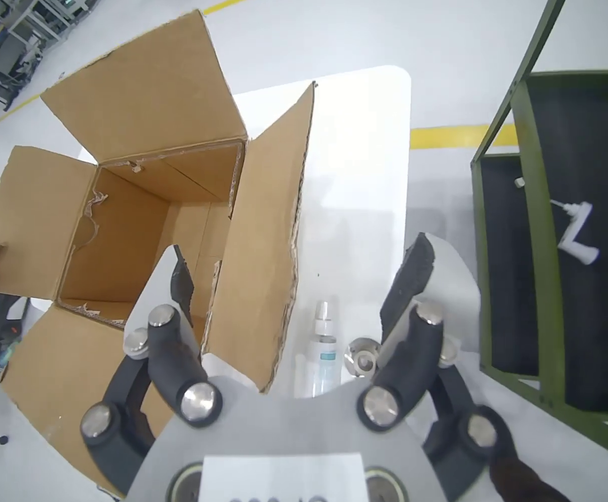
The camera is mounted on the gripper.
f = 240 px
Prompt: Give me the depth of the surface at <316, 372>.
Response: about 0.347 meters

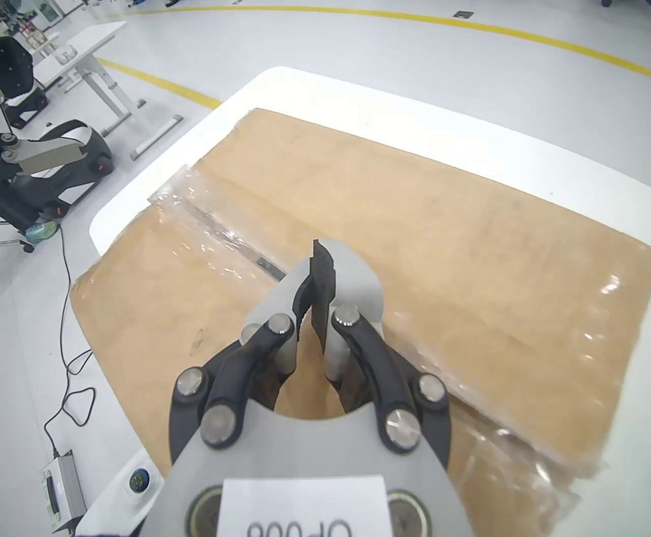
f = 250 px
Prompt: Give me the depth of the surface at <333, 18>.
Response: about 1.913 meters

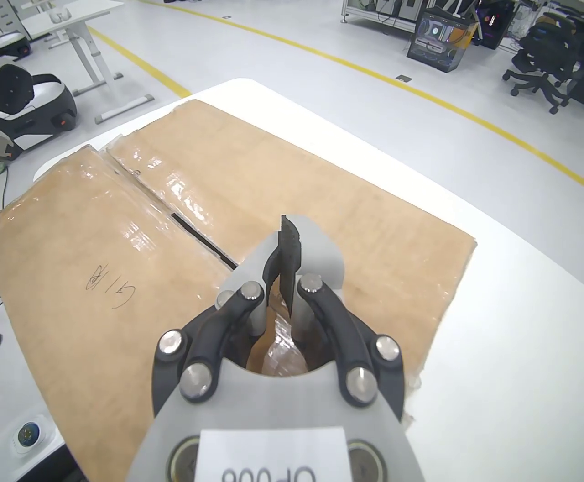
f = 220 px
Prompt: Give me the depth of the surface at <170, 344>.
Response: about 0.068 meters

